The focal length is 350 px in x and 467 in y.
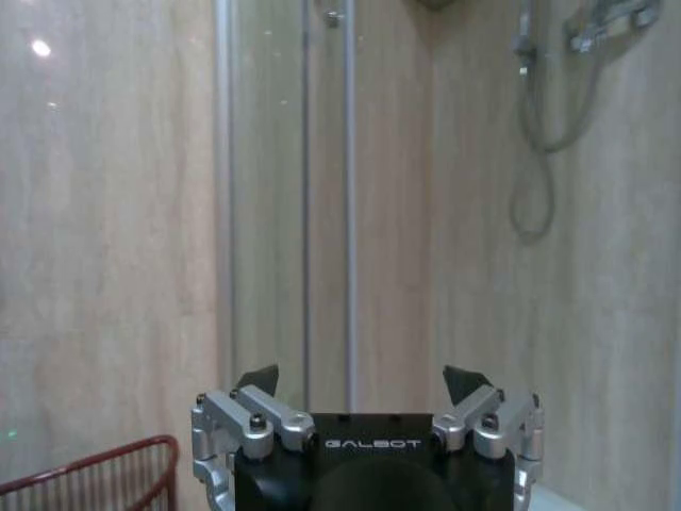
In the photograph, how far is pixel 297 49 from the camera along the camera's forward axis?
0.623 meters

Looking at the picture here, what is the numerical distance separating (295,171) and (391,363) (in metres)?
0.805

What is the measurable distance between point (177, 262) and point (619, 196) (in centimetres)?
113.7

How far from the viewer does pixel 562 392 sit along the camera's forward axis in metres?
1.004

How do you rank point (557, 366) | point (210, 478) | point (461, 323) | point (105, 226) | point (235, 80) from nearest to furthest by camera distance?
point (210, 478)
point (105, 226)
point (235, 80)
point (557, 366)
point (461, 323)

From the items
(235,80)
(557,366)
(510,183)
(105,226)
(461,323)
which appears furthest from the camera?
(461,323)

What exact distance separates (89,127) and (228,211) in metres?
0.304

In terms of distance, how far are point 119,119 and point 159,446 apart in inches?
21.62

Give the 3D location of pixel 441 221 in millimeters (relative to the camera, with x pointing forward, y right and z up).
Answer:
(1330, 378, 109)

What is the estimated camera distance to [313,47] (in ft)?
1.914

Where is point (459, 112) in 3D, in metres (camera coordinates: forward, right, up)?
(1.277, 0.430, 0.406)

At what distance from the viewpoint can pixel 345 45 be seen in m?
0.551

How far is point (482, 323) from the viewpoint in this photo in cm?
119.2

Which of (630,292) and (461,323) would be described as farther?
(461,323)

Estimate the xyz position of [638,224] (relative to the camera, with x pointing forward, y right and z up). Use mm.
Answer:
(880, 757, 67)

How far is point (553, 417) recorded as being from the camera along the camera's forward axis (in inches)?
39.82

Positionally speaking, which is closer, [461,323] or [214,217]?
[214,217]

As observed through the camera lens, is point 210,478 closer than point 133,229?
Yes

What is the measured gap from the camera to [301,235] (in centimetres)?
60.3

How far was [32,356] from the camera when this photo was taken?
0.687m

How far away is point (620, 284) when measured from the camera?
0.905 m

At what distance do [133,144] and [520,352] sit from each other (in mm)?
1153

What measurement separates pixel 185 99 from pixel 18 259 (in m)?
0.412
